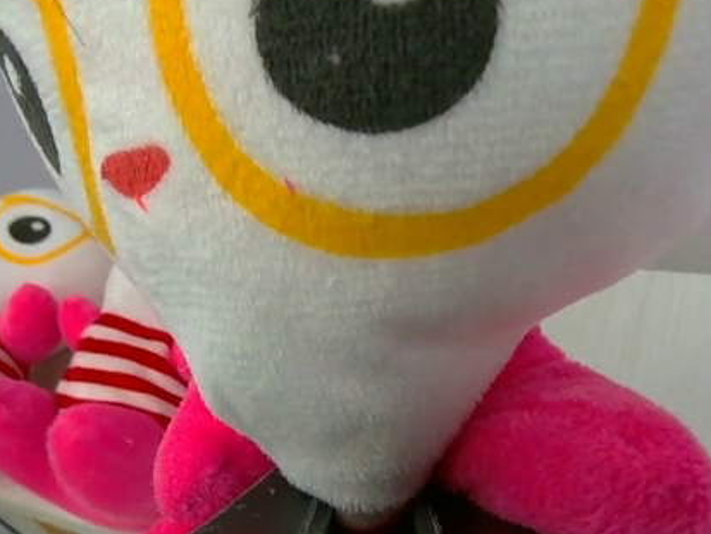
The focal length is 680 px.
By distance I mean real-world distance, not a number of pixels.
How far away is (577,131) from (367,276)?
0.95 inches

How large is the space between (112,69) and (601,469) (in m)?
0.067

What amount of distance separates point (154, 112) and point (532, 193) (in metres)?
0.037

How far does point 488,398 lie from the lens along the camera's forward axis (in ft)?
0.289

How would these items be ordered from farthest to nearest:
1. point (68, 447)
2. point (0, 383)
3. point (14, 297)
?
point (14, 297) → point (0, 383) → point (68, 447)

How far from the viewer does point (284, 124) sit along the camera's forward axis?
63 millimetres

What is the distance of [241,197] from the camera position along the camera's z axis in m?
0.067

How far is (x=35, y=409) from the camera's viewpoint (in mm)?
277

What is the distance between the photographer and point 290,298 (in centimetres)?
7.1

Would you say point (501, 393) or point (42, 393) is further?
point (42, 393)

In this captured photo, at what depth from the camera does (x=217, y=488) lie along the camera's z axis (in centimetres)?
9.5

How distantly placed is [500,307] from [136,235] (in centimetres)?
4.0

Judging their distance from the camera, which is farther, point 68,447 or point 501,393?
point 68,447

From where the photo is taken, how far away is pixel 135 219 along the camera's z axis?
73 millimetres

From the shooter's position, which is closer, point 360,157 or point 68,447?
point 360,157

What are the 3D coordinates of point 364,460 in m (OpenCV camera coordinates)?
(0.001, 0.025, 0.085)

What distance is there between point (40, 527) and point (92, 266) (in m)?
0.135

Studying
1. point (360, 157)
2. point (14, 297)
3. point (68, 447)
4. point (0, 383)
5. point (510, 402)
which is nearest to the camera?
point (360, 157)

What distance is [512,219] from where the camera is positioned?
0.065 metres

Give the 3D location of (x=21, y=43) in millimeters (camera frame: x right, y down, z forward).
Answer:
(-34, -23, 73)

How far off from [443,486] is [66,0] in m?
0.072

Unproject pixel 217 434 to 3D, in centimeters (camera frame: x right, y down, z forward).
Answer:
(-2.0, 2.4, 9.6)

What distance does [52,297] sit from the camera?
0.343 m
